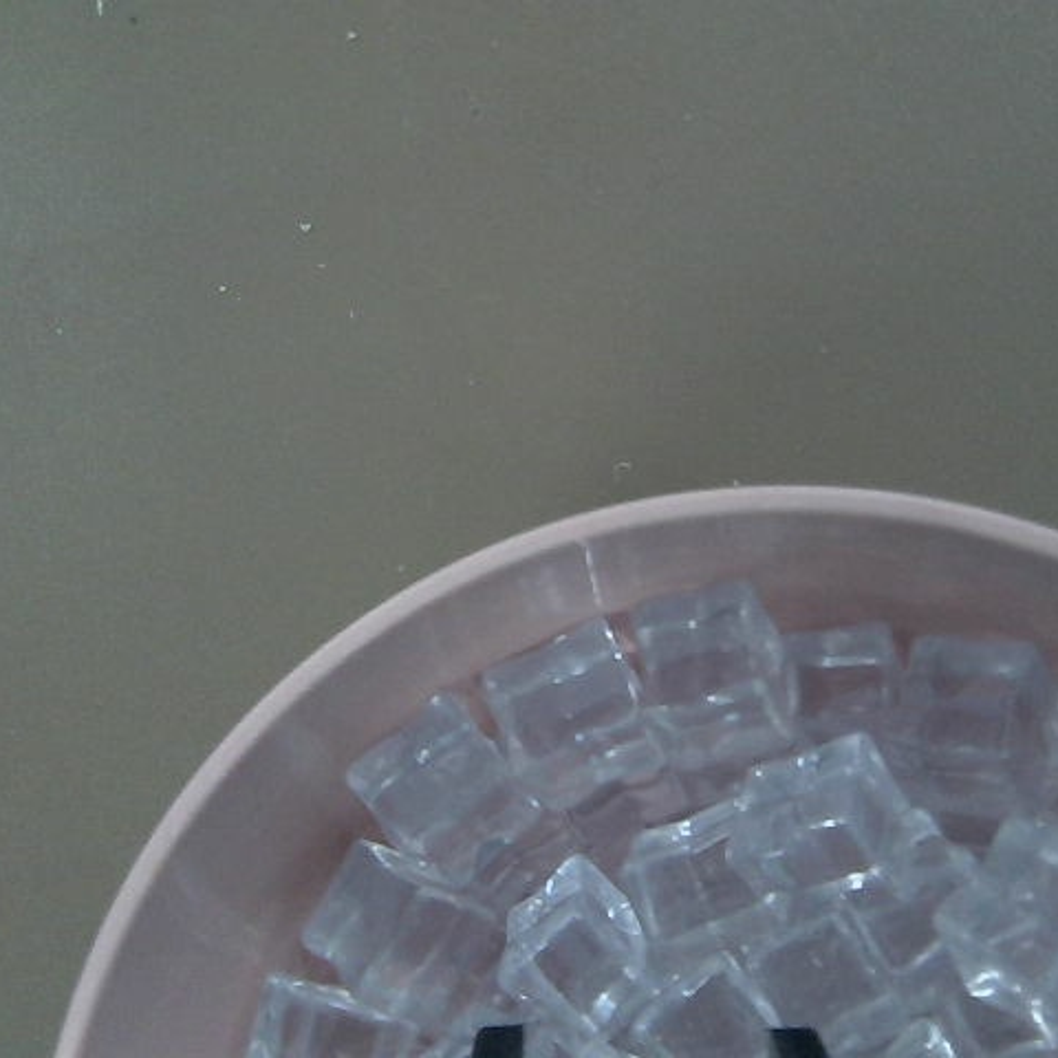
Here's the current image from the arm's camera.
For the quickest grab of the pink bowl at column 219, row 891, should the gripper parked at the left or right edge of the picture be used?
Answer:
left
Which side of the image has the pink bowl at column 219, row 891 in it, right or left?
Answer:
left
